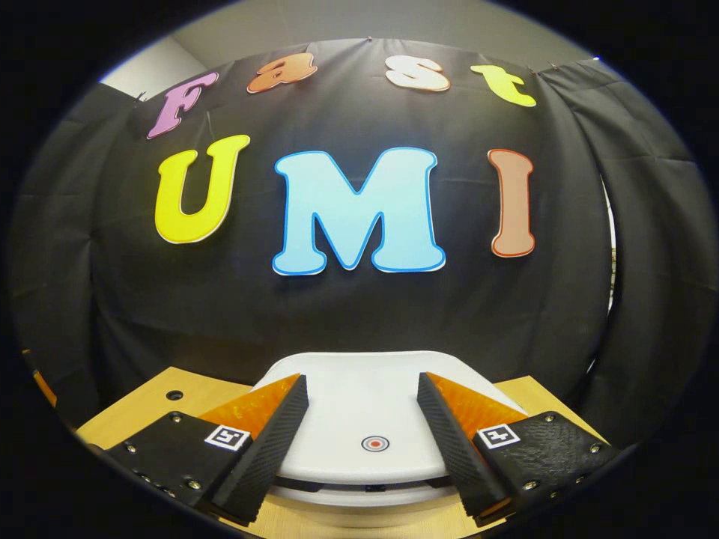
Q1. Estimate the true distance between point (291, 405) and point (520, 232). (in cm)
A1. 58.2 centimeters

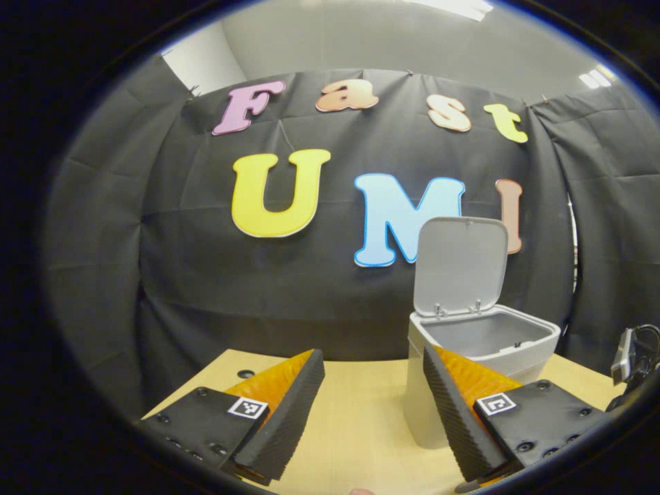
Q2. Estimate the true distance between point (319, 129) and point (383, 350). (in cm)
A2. 92.3 centimeters

